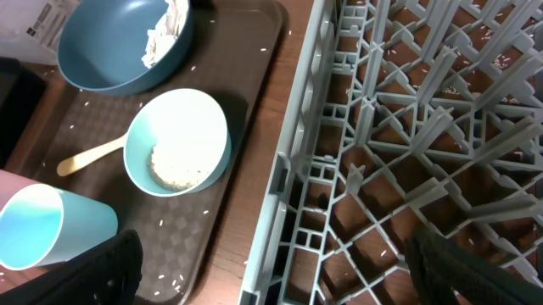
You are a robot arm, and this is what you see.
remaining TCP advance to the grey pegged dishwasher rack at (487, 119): 0.18 m.
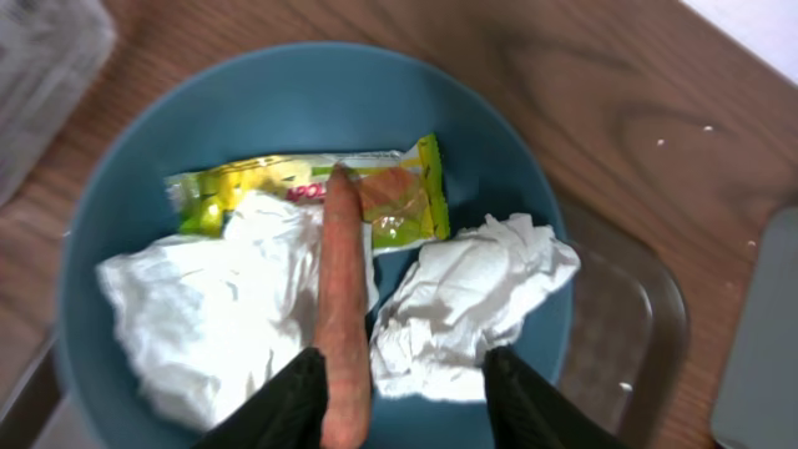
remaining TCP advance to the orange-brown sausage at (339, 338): 0.06 m.
